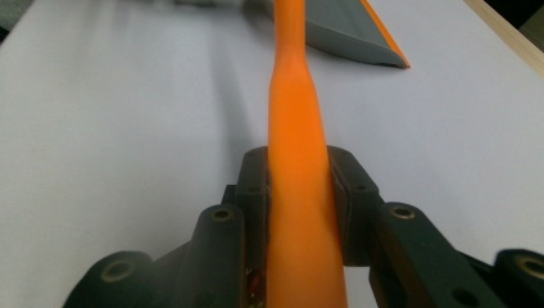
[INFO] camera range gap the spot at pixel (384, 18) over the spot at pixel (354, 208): 10 inches
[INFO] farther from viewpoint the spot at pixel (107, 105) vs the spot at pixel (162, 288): The spot at pixel (107, 105)
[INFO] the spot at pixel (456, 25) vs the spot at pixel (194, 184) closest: The spot at pixel (194, 184)
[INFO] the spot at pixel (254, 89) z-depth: 9 inches
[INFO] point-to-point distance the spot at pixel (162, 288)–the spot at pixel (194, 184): 4 inches
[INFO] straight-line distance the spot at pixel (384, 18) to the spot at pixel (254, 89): 8 inches
